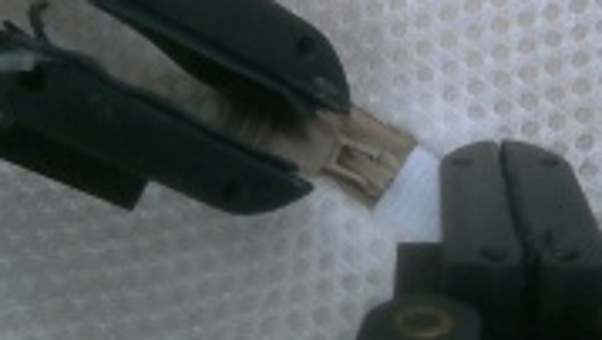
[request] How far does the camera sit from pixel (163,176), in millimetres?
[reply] 104
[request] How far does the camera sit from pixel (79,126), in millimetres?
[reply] 99
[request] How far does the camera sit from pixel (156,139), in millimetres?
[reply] 102
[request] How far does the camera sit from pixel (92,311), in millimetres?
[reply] 110
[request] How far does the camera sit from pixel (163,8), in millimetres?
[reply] 104
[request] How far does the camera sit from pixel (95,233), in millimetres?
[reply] 119
